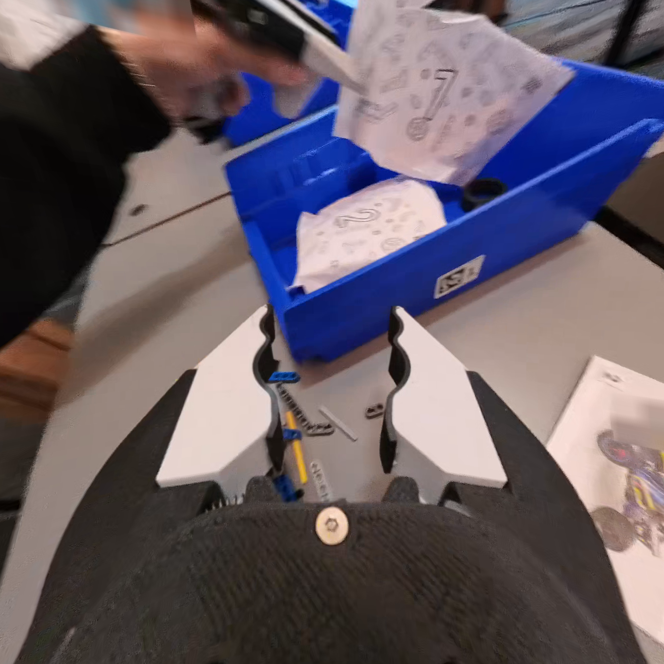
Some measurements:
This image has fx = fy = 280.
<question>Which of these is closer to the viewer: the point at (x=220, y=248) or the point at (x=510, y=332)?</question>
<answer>The point at (x=510, y=332)</answer>
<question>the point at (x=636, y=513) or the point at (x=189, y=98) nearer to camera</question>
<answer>The point at (x=636, y=513)</answer>
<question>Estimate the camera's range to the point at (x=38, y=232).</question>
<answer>About 0.220 metres</answer>
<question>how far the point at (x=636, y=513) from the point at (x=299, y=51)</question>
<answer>About 0.363 metres</answer>
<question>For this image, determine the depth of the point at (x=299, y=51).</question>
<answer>About 0.202 metres</answer>
